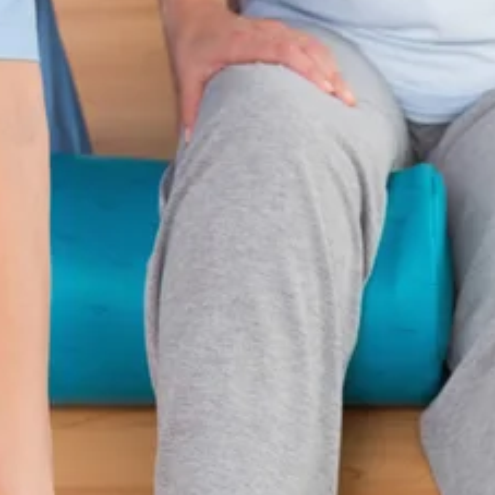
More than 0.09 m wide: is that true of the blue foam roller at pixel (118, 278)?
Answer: yes
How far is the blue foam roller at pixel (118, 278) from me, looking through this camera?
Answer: 218 cm
